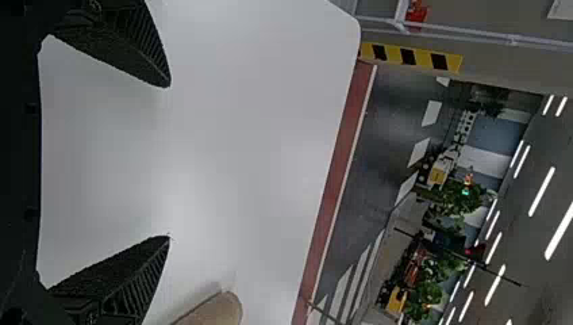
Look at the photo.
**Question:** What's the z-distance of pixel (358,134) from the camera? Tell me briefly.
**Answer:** It's about 3.083m away.

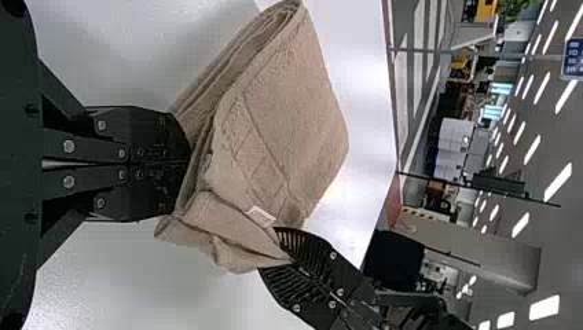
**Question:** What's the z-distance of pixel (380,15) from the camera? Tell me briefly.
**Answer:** It's about 0.497m away.

